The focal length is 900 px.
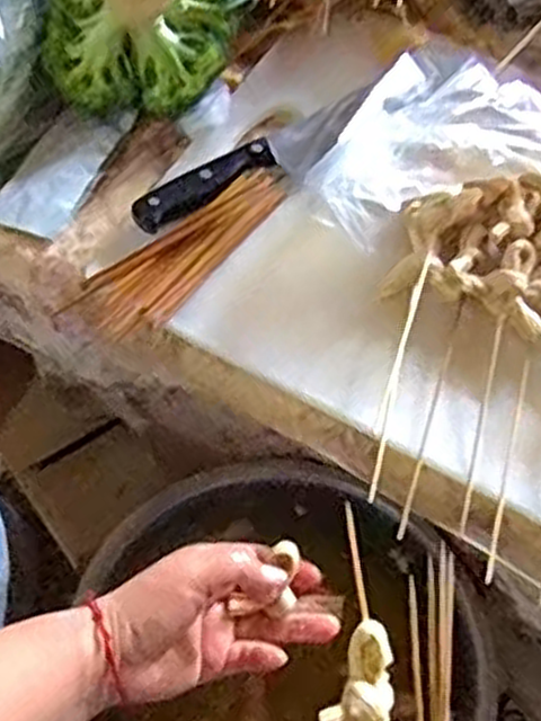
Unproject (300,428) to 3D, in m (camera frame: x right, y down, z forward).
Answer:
(0.018, 0.041, 0.535)

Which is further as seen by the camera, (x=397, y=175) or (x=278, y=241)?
(x=278, y=241)

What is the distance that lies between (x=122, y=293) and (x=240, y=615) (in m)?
0.201

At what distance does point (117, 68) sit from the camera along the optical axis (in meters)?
0.599

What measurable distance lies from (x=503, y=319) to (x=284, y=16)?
295 millimetres

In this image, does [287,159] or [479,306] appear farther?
[287,159]

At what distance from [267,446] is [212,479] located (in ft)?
0.150

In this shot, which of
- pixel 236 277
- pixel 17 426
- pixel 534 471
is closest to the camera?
pixel 534 471

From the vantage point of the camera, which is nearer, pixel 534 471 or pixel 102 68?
pixel 534 471

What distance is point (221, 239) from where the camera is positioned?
0.573 metres

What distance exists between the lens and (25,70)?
0.594 metres

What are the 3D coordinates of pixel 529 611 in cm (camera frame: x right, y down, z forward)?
(16.9, 16.4, 59.2)

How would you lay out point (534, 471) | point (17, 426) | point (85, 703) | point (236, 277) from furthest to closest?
point (17, 426) → point (236, 277) → point (534, 471) → point (85, 703)

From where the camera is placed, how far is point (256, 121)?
2.105ft

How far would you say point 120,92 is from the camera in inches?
23.89

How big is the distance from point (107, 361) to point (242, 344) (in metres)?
0.132

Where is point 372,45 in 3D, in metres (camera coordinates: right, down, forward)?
(0.075, -0.232, 0.672)

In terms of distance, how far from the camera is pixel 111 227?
589mm

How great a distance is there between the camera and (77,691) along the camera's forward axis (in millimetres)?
427

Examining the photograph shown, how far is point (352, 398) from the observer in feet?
1.731

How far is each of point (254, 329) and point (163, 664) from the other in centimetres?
20.0

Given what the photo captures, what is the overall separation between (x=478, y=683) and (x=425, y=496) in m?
0.151

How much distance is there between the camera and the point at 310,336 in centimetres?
55.0
